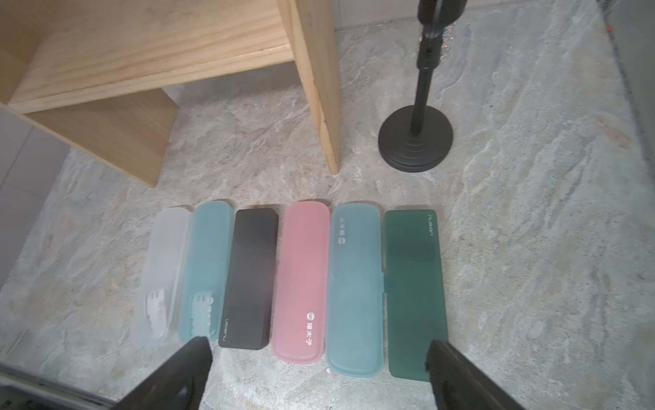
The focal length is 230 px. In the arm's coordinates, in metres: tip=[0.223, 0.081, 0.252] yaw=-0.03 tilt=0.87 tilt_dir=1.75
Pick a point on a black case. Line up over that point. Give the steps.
Black case: at (251, 275)
Spot straight below the gripper: (360, 325)
Error right in the picture: about -0.163 m
Error up in the picture: about 0.065 m
Picture right, in the arm's axes = (cos(yaw), sin(yaw)) = (cos(-0.03), sin(-0.03)) = (1.000, -0.030)
Picture up, in the arm's axes = (-sin(yaw), cos(yaw)) = (0.030, 1.000)
Move = error right * picture right + error up * picture up = -0.163 * (1.000, -0.030) + 0.065 * (0.030, 1.000) = (-0.161, 0.070) m
Goal = tip + move = (0.223, 0.081) + (-0.161, 0.070) = (0.062, 0.151) m
Distance to move = sqrt((-0.161)^2 + 0.070^2) = 0.176 m
Lined up before the move (within 0.02 m)? 0.176 >= 0.02, so no
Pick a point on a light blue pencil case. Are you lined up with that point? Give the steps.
Light blue pencil case: at (212, 224)
Spot straight below the gripper: (360, 325)
Error right in the picture: about -0.254 m
Error up in the picture: about 0.153 m
Picture right, in the arm's axes = (cos(yaw), sin(yaw)) = (cos(-0.03), sin(-0.03)) = (1.000, -0.030)
Picture up, in the arm's axes = (-sin(yaw), cos(yaw)) = (0.030, 1.000)
Move = error right * picture right + error up * picture up = -0.254 * (1.000, -0.030) + 0.153 * (0.030, 1.000) = (-0.249, 0.161) m
Goal = tip + move = (0.223, 0.081) + (-0.249, 0.161) = (-0.026, 0.242) m
Distance to move = sqrt((-0.249)^2 + 0.161^2) = 0.297 m
Lined up (within 0.02 m)? 0.297 >= 0.02, so no
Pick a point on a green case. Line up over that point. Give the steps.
Green case: at (417, 325)
Spot straight below the gripper: (360, 325)
Error right in the picture: about 0.072 m
Error up in the picture: about 0.001 m
Picture right, in the arm's axes = (cos(yaw), sin(yaw)) = (cos(-0.03), sin(-0.03)) = (1.000, -0.030)
Picture up, in the arm's axes = (-sin(yaw), cos(yaw)) = (0.030, 1.000)
Move = error right * picture right + error up * picture up = 0.072 * (1.000, -0.030) + 0.001 * (0.030, 1.000) = (0.072, -0.001) m
Goal = tip + move = (0.223, 0.081) + (0.072, -0.001) = (0.295, 0.080) m
Distance to move = sqrt(0.072^2 + (-0.001)^2) = 0.072 m
Lined up before the move (within 0.02 m)? 0.072 >= 0.02, so no
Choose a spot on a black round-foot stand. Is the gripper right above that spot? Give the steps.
Black round-foot stand: at (412, 152)
Spot straight below the gripper: (360, 325)
Error right in the picture: about 0.098 m
Error up in the picture: about 0.232 m
Picture right, in the arm's axes = (cos(yaw), sin(yaw)) = (cos(-0.03), sin(-0.03)) = (1.000, -0.030)
Picture up, in the arm's axes = (-sin(yaw), cos(yaw)) = (0.030, 1.000)
Move = error right * picture right + error up * picture up = 0.098 * (1.000, -0.030) + 0.232 * (0.030, 1.000) = (0.105, 0.229) m
Goal = tip + move = (0.223, 0.081) + (0.105, 0.229) = (0.328, 0.310) m
Distance to move = sqrt(0.105^2 + 0.229^2) = 0.252 m
Lined up (within 0.02 m)? 0.252 >= 0.02, so no
